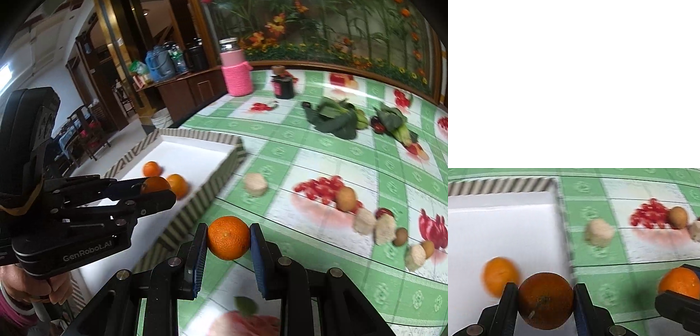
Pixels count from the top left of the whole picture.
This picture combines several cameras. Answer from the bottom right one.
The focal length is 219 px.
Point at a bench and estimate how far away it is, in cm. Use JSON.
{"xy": [653, 172], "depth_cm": 31.9}
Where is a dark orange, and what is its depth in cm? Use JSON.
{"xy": [546, 301], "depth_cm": 10.5}
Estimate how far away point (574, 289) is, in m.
0.115
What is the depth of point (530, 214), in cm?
24.5
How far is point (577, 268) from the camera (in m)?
0.209
